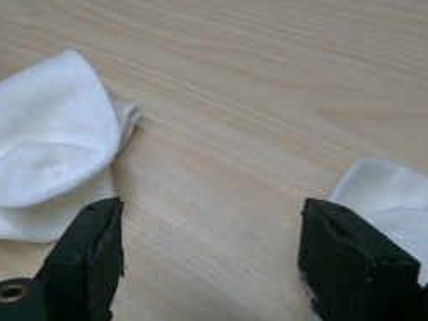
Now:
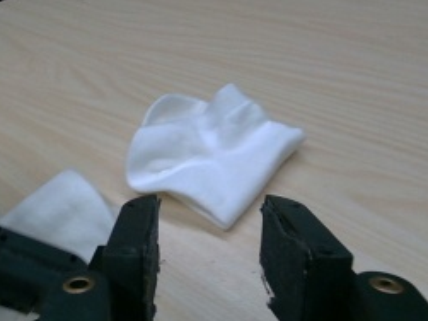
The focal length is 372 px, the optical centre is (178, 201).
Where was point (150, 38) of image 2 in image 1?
out of view
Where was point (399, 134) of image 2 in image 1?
[369, 45]
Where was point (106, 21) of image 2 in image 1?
out of view
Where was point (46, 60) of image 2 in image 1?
out of view
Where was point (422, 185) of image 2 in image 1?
[392, 97]
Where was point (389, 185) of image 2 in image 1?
[357, 98]
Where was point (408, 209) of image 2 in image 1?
[376, 121]
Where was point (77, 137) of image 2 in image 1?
[7, 58]
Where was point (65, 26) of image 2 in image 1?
out of view
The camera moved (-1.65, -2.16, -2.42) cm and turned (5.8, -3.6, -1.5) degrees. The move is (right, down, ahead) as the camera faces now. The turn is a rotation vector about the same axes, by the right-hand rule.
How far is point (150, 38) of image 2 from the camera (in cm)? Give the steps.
Match in image 1: out of view, so can't triangulate
Depth by eye ≈ 35.9 cm
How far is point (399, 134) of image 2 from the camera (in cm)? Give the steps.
Match in image 1: (369, 45)
Lens distortion: small
Without the rotation = (369, 45) rotated by (-5.8, 3.6, 1.5) degrees = (396, 88)
Parallax in y = 88 - 134 = -46 px
Pixels from centre = 88 - 201 = -113 px
Depth = (focal length * move down - pixels from centre * move ahead) / parallax = (372 * (-2.16) - (-113) * (-2.42)) / (-46) = (-803.52 - 273.46) / (-46) = -1076.98 / (-46) = 23.4 cm
